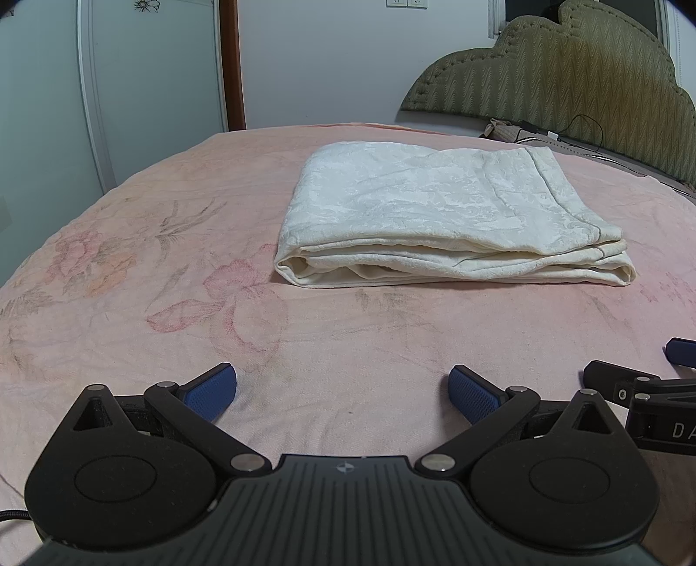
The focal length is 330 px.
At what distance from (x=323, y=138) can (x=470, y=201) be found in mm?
351

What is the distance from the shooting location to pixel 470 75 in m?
1.085

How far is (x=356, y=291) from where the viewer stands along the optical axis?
193 millimetres

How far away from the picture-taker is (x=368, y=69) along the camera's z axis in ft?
3.894

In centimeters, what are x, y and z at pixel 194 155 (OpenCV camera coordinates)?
(-24.9, -22.0, 45.4)

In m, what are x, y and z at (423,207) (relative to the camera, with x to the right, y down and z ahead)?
(0.055, -0.060, 0.225)

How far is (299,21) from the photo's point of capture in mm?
1074

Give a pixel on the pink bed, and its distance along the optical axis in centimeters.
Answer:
(131,305), 17.6 centimeters

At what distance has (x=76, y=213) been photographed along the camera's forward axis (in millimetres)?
579

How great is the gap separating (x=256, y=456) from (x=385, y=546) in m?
0.035

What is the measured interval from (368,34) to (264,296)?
1.439 metres

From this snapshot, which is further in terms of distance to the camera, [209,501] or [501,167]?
[501,167]

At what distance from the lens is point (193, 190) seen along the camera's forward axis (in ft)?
1.068

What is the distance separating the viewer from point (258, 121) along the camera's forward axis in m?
1.409

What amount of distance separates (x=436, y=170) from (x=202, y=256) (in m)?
0.231

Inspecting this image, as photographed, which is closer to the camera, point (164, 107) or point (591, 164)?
point (591, 164)

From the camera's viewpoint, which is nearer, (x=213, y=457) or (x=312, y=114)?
(x=213, y=457)

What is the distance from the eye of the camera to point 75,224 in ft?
0.841
